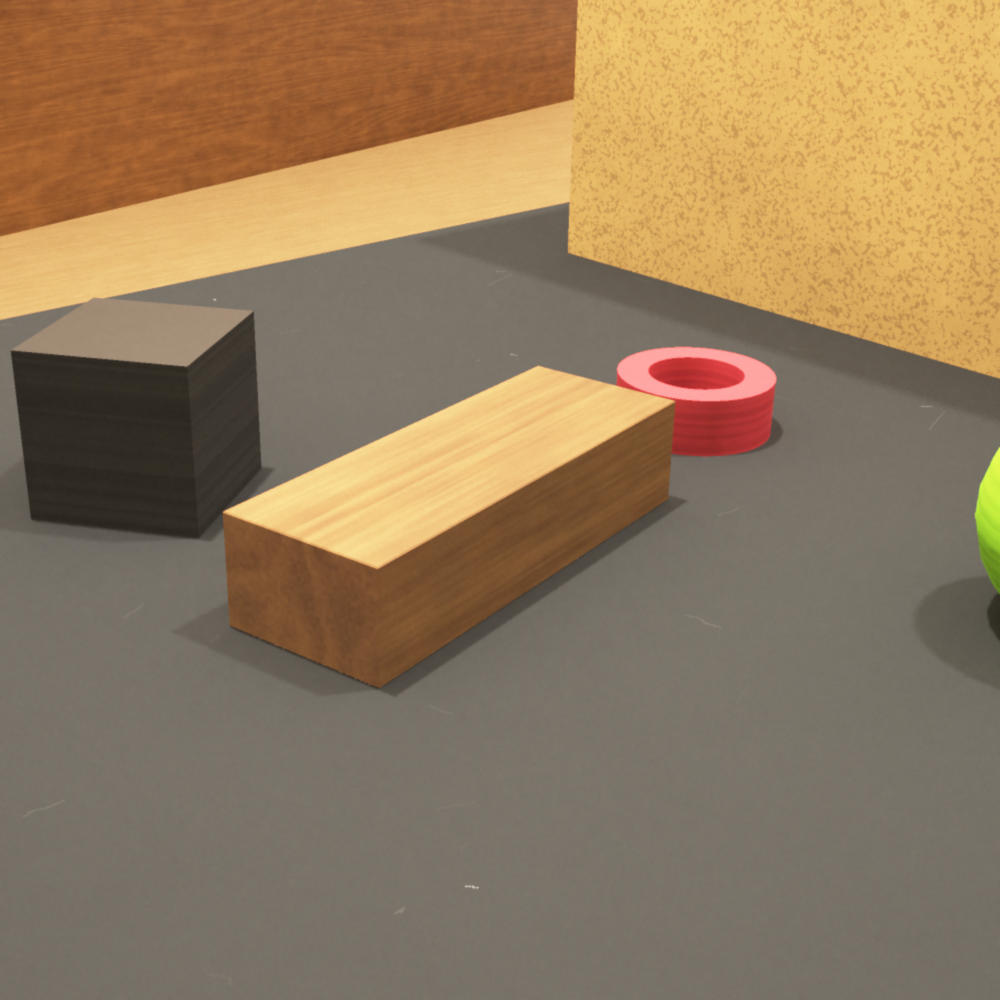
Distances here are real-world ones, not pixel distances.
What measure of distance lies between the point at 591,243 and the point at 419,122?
4.685 m

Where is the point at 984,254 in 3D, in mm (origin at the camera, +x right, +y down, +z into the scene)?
(177, -90, 548)

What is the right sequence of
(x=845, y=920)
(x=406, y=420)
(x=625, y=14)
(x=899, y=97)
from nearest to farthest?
(x=845, y=920), (x=406, y=420), (x=899, y=97), (x=625, y=14)

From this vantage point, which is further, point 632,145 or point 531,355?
point 632,145

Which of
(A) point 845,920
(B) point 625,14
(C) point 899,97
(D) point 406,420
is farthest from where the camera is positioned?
(B) point 625,14

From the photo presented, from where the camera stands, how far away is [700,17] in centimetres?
61.2

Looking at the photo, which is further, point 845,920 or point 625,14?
point 625,14

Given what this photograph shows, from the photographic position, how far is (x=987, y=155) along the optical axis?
537 millimetres

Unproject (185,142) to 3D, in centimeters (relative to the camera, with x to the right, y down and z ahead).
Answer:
(-91.1, -103.5, 434.8)

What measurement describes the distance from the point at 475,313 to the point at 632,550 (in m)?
0.221

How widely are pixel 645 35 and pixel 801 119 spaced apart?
8.7 centimetres

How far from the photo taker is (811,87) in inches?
22.94

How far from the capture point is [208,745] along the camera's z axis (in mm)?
328

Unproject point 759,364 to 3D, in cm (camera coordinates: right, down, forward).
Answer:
(8.8, -4.6, 50.8)

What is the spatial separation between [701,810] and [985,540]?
11.2 centimetres

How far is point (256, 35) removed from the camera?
4.471 metres

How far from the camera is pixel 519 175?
4696 mm

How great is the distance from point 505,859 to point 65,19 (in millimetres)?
4001

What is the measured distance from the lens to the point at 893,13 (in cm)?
54.8

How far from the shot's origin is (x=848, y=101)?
0.572 m

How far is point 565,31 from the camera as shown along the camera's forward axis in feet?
19.055

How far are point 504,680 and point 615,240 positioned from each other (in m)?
0.366

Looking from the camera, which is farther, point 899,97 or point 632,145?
point 632,145
